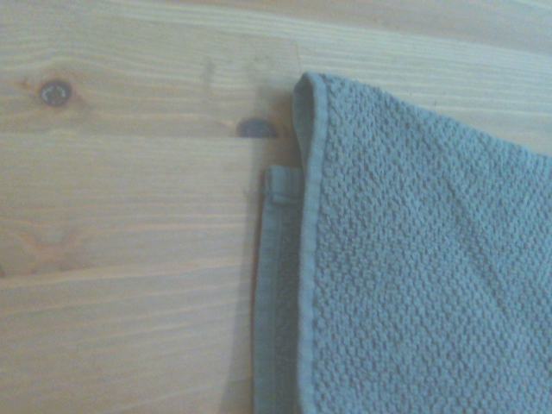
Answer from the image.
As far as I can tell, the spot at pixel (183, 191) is 202mm from the camera.
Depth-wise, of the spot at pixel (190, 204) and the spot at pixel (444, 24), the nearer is the spot at pixel (190, 204).
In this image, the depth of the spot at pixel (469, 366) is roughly 220mm.
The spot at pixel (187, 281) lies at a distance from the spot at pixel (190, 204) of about 30mm.
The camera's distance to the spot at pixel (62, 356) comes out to 169mm.
